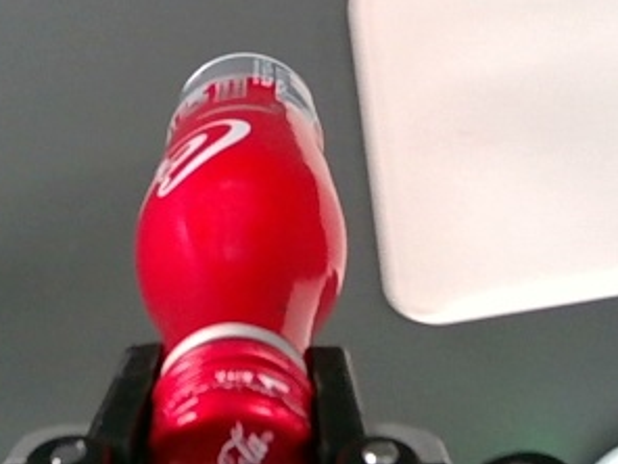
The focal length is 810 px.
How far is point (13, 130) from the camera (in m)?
0.546
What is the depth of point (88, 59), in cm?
53.8
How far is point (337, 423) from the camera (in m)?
0.121
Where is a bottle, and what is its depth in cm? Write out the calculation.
Pixel: (239, 243)
Opposite edges: (143, 294), (337, 294)
Apparent size = 337 - 143 = 194 px
Real size ~ 4.7 cm
Depth = focal length * real size / apparent size = 810 * 4.7 / 194 = 19.6 cm
